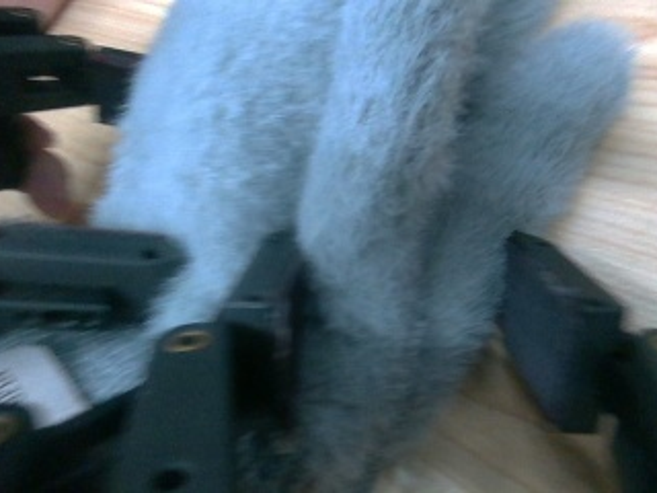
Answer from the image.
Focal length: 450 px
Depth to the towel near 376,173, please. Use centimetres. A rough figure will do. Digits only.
8
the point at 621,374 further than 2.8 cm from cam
Yes
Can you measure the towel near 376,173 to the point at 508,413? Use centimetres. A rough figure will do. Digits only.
6
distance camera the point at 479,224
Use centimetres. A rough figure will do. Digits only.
10
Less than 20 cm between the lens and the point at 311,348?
Yes
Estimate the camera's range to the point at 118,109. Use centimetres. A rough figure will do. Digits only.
16
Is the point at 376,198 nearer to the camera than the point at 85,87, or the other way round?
point at 376,198
